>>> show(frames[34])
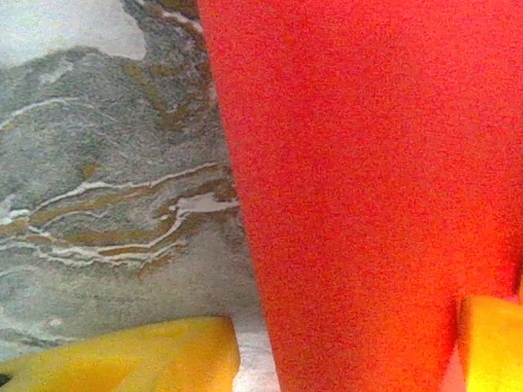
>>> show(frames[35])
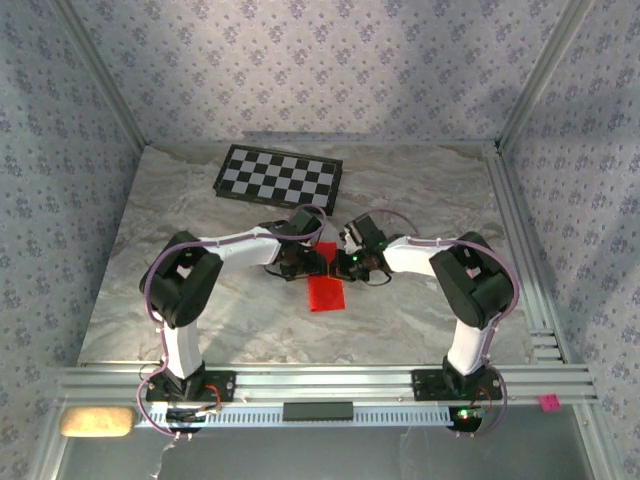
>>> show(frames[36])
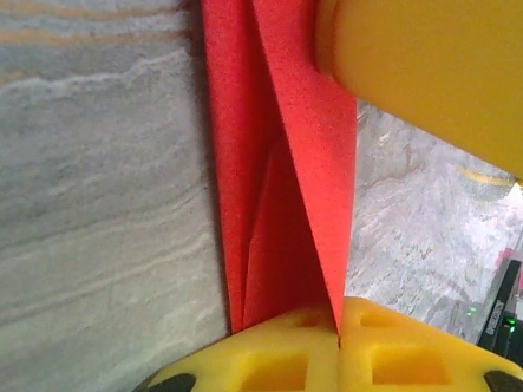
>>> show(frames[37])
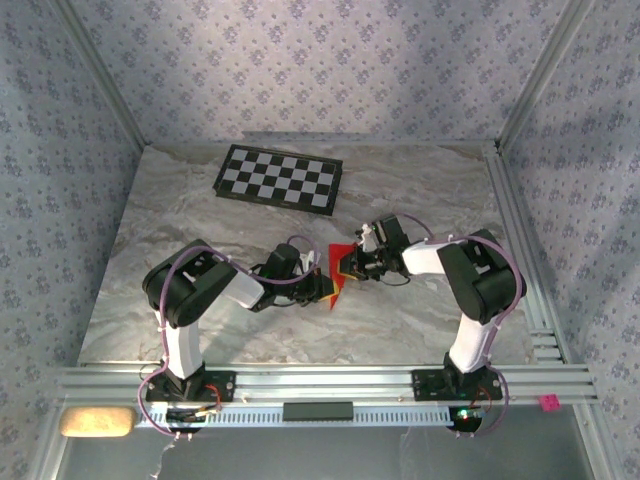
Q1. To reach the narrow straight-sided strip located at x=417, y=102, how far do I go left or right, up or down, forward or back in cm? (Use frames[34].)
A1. right by 1.4, up by 4.5 and forward by 0.7

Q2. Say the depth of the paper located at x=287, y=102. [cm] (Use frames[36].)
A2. 7.1

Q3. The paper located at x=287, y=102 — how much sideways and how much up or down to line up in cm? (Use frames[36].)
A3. left by 0.7 and up by 4.8

